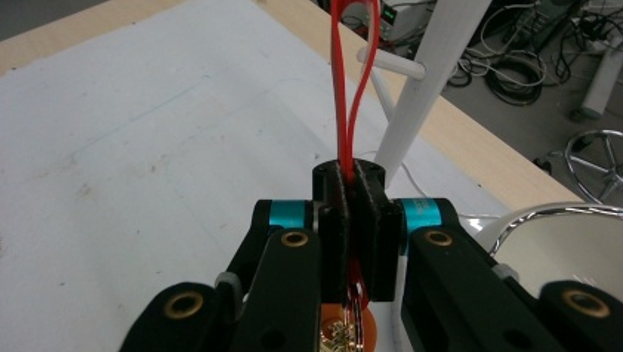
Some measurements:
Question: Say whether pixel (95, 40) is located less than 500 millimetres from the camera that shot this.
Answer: Yes

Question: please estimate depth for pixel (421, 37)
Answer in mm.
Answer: 1349 millimetres

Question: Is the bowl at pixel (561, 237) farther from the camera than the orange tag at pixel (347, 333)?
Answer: Yes

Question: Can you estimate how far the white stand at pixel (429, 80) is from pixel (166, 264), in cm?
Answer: 21.5 centimetres

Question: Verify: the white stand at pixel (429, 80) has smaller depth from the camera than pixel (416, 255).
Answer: No

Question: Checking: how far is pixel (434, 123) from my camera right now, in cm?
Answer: 32.8 centimetres

